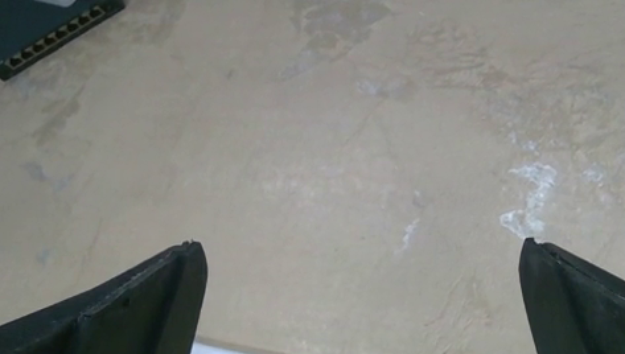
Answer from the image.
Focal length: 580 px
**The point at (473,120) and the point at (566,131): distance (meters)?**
approx 0.069m

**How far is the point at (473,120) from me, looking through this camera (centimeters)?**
Looks like 43.4cm.

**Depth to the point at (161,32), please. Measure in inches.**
Looks like 23.6in.

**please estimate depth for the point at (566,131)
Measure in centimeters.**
40.4cm.

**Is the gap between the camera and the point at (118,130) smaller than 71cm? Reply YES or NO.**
YES

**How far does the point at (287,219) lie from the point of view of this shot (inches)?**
It's roughly 18.2in from the lens.

